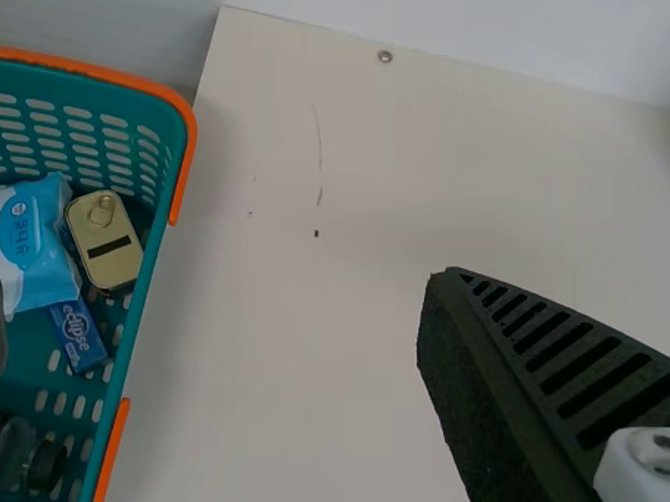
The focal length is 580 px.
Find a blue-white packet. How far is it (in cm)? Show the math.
Location: (27, 258)
Edge pixels: (23, 181), (35, 307)
Apparent size = sqrt((35 - 23)^2 + (307 - 181)^2) = 127 px
True size ≈ 12.7 cm
Distance from the camera = focal length * true size / apparent size = 580 * 12.7 / 127 = 58.0 cm
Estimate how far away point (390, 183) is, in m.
0.52
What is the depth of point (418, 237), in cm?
49.6
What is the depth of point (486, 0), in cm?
51.6
